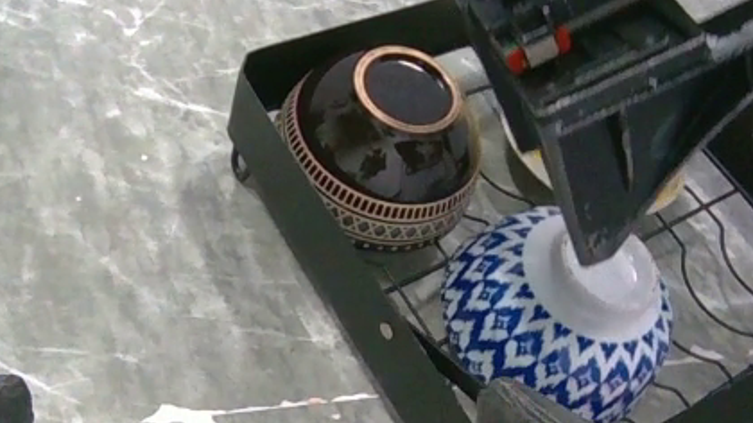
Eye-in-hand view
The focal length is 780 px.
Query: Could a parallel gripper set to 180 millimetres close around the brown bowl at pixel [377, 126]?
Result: yes
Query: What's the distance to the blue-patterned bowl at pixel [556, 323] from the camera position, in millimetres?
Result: around 345 millimetres
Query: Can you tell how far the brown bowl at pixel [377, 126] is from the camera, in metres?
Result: around 0.358 metres
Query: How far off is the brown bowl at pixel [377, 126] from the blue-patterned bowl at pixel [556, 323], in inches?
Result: around 4.7 inches
